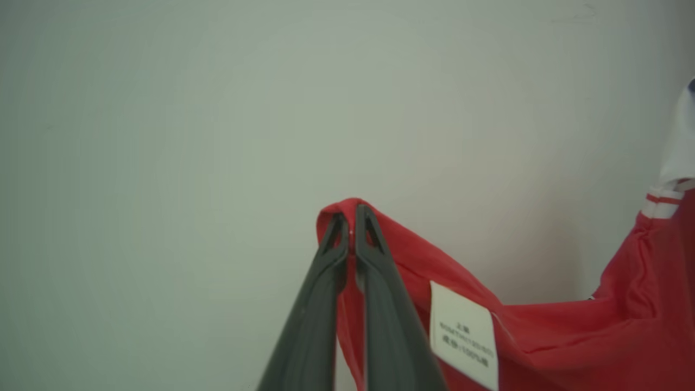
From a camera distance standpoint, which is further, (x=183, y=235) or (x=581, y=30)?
(x=581, y=30)

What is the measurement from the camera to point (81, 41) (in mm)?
289

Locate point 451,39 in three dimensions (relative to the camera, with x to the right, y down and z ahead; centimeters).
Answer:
(15.2, -21.1, 36.6)

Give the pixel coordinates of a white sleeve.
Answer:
(678, 146)

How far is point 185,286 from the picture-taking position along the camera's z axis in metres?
0.222

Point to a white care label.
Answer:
(464, 334)

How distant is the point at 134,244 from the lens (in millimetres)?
236

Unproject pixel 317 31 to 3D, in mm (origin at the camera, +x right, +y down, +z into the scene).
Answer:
(-35, -207, 344)

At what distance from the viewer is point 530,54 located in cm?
37.7

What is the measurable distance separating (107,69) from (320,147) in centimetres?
27.0

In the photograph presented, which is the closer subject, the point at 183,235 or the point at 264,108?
the point at 183,235

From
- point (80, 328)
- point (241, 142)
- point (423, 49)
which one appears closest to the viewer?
point (80, 328)

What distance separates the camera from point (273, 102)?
331 millimetres

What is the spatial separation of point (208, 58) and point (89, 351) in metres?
0.322

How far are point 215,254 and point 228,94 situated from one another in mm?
201

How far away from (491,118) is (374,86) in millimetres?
177

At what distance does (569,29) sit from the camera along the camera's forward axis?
0.389m

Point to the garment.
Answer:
[570, 342]

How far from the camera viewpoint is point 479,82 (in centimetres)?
36.9

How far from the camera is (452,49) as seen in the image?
365 millimetres
